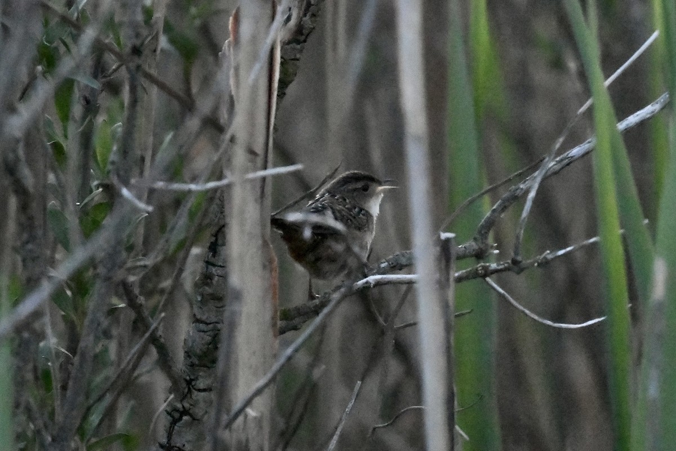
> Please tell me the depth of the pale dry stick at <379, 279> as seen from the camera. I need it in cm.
59.2 cm
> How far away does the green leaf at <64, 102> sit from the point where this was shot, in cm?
61.6 cm
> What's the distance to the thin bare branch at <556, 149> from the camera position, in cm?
59.7 cm
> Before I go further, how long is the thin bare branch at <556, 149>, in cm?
13.0 cm
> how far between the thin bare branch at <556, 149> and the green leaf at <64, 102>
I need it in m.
0.249 m
